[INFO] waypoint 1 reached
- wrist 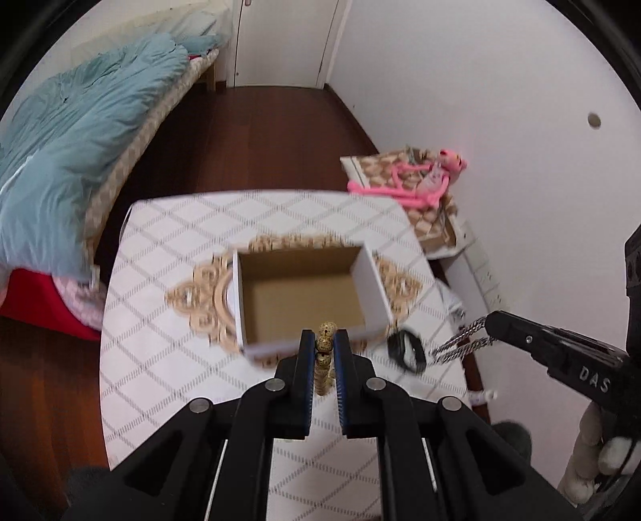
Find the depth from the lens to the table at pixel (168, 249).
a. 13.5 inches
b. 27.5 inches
a.
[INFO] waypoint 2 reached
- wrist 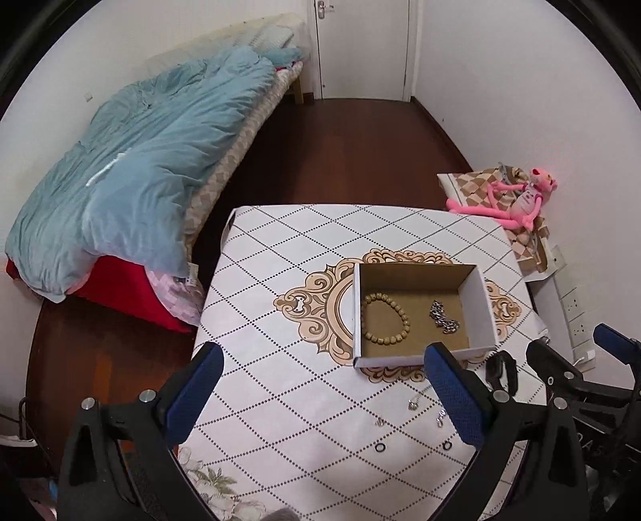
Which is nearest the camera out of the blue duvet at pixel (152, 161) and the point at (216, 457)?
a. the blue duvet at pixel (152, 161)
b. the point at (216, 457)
b.
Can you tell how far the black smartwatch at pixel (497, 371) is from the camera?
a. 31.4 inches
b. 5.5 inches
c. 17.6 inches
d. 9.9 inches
d.
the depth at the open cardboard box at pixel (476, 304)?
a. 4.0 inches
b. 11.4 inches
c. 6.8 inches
b.
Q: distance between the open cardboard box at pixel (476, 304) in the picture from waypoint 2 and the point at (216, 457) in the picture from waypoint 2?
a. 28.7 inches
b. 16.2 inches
b.
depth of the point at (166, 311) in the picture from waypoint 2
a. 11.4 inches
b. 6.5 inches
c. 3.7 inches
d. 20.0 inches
d.
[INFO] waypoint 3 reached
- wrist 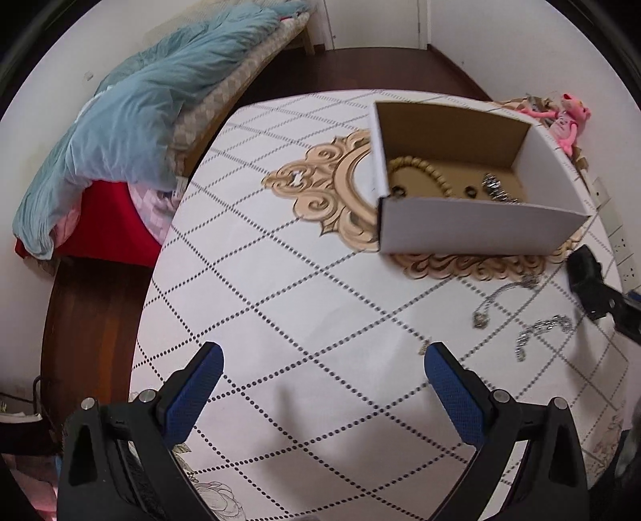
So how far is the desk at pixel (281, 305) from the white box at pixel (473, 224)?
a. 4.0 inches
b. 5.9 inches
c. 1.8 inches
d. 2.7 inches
b.
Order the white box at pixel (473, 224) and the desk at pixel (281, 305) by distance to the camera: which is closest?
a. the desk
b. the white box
b.
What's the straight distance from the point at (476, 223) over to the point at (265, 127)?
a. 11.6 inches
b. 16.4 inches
a.
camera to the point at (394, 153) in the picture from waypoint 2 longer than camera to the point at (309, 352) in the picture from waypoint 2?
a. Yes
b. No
a.
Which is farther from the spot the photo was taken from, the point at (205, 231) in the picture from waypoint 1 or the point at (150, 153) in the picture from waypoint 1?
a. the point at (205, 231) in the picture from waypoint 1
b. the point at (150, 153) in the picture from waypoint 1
b.
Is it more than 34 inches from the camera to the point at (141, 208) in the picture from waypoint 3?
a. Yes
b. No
b.
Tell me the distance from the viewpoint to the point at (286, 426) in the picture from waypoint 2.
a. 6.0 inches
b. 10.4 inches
b.
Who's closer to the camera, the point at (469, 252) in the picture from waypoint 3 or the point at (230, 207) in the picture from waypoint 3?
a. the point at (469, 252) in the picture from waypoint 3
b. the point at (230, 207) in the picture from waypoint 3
a.
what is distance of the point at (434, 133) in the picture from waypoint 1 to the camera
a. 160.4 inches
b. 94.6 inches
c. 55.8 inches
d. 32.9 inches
d.
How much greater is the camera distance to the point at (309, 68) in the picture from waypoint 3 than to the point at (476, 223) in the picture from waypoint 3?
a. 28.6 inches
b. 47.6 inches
b.
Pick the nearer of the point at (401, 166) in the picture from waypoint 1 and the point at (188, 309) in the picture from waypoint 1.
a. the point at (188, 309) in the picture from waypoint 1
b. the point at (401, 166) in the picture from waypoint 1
a.
